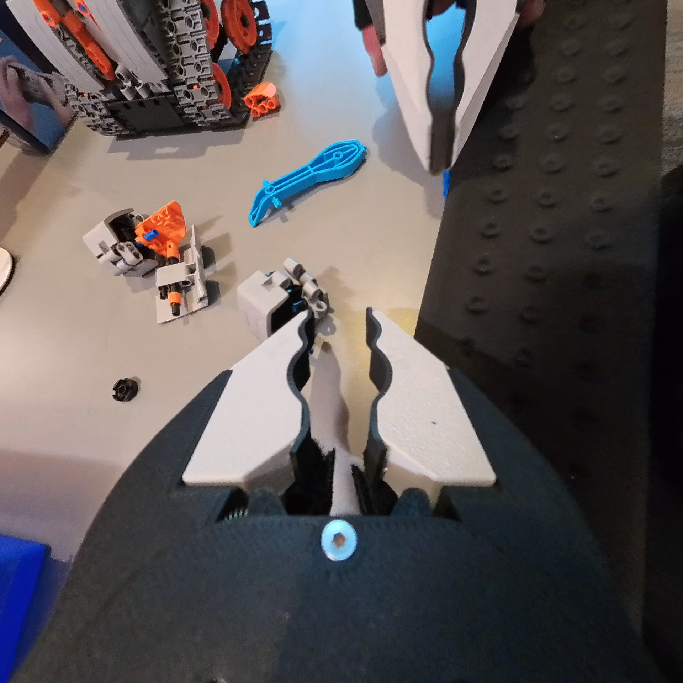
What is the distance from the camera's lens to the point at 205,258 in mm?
217

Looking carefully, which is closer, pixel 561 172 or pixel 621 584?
pixel 621 584

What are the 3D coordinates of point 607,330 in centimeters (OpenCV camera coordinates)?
(11.6, -0.5, 12.5)

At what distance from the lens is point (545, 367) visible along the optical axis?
0.126 m

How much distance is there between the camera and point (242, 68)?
0.261 meters

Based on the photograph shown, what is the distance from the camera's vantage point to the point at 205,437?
7.2 centimetres

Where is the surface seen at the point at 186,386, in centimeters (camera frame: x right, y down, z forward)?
(-10.2, 3.0, 18.9)

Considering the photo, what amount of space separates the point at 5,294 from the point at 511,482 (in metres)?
0.402

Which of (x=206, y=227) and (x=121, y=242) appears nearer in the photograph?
(x=121, y=242)

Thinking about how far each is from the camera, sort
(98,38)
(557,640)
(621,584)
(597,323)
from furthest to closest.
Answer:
(98,38) → (597,323) → (621,584) → (557,640)

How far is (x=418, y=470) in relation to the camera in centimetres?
6.4

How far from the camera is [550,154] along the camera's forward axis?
15.4 cm

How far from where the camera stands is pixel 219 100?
0.740 feet

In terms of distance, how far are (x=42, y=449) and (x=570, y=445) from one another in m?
0.316

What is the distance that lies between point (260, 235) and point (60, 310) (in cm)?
18.2

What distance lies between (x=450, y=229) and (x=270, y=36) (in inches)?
11.11

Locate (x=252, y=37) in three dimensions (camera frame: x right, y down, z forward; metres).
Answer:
(-0.081, -0.277, 0.261)

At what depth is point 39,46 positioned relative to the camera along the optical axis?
206 millimetres

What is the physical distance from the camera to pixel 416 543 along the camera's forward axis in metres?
0.049

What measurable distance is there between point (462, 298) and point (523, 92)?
13.6 centimetres

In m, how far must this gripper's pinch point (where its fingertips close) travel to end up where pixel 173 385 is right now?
0.128

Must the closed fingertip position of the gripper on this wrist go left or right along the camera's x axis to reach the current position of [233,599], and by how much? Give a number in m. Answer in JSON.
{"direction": "left", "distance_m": 0.016}

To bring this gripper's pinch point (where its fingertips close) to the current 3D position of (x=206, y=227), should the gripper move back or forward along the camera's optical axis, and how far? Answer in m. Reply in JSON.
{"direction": "forward", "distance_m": 0.075}

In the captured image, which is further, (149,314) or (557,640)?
(149,314)

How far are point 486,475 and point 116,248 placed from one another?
250 mm

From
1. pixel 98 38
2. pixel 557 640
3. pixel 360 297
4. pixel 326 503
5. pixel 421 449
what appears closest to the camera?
pixel 557 640

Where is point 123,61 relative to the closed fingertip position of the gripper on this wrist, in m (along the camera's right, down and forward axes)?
(-0.169, -0.202, 0.071)
